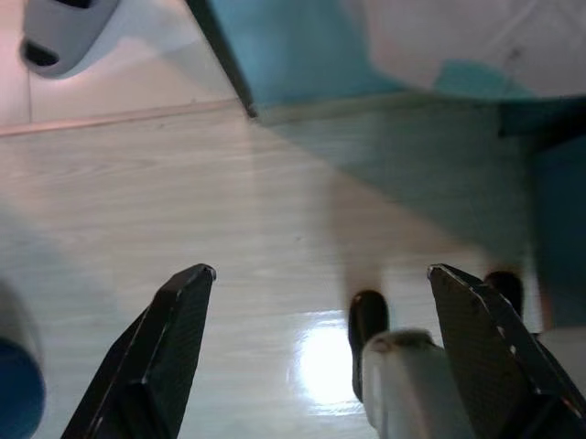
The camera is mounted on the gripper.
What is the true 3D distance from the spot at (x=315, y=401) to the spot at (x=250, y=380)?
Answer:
approximately 122 millimetres
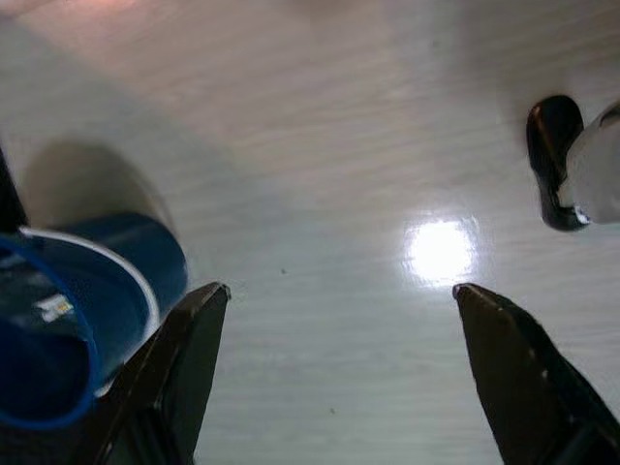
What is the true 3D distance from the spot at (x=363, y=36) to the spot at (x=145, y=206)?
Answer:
approximately 493 millimetres
